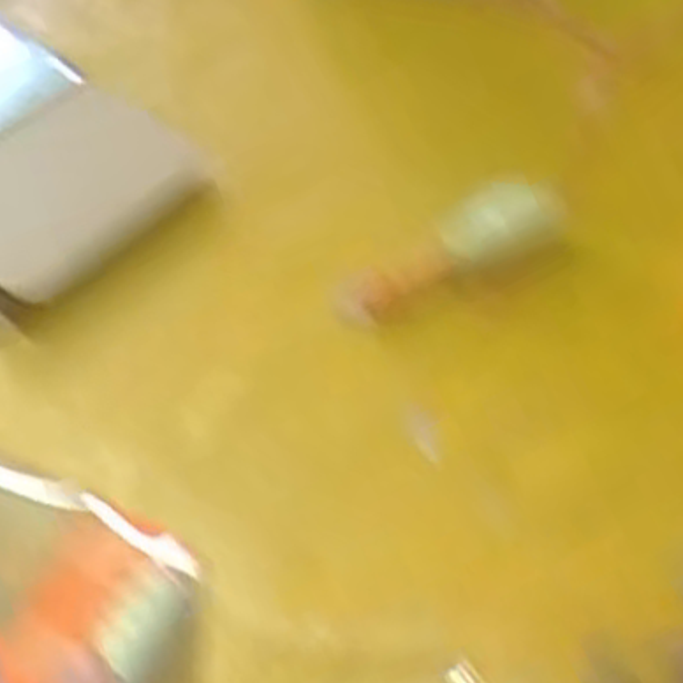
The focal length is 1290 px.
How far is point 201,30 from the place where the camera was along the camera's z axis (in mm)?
624

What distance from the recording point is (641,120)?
59.2 cm

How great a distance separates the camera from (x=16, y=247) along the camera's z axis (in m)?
0.52

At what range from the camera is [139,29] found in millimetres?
625

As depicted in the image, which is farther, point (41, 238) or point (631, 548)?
point (41, 238)

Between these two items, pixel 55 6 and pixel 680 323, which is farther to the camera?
pixel 55 6

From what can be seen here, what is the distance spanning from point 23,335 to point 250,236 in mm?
103

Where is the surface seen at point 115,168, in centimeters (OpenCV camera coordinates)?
(-9.7, -7.4, 54.7)

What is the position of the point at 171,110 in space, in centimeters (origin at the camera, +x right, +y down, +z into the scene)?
(-7.7, -10.6, 58.0)

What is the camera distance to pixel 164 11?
63.1 cm

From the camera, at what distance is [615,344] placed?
520mm

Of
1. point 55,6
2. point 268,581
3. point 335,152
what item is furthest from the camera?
point 55,6

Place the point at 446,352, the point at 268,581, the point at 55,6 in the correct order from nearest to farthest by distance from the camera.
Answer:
the point at 268,581 → the point at 446,352 → the point at 55,6

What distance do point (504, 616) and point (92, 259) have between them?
21.4cm

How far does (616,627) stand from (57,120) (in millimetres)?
319

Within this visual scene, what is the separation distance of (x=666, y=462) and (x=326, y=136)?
207 mm

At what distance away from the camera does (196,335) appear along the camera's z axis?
1.658 feet

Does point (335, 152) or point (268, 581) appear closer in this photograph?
point (268, 581)

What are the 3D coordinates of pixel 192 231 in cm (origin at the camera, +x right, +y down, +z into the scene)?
(-6.2, -4.6, 53.7)

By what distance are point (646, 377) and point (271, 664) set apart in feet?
0.62

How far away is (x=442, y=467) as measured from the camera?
49.1cm

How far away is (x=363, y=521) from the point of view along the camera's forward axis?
1.554ft

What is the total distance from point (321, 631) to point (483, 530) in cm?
7.2
